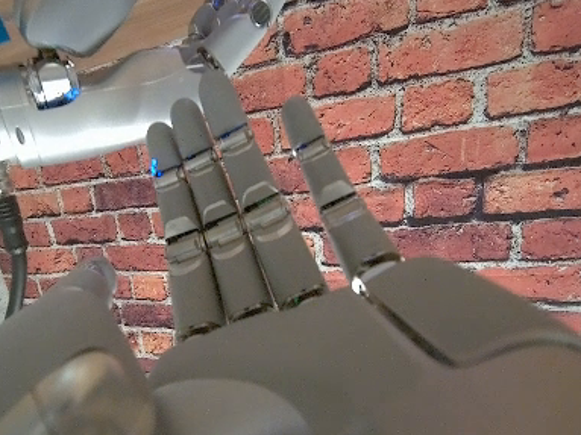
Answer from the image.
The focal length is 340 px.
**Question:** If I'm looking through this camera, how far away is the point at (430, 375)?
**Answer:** About 6.1 cm

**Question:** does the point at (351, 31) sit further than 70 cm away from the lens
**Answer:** No

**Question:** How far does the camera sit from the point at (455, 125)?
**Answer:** About 58.6 cm

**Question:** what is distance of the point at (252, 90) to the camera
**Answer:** About 60.0 cm

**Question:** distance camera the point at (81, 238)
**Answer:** About 71.1 cm

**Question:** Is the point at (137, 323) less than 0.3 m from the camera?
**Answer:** No

